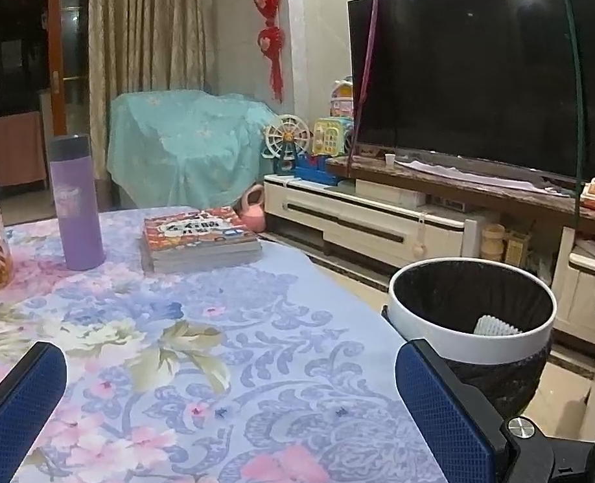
### At which pixel can you see the flowered tablecloth, and how far away, in meters?
(x=182, y=438), 0.25 m

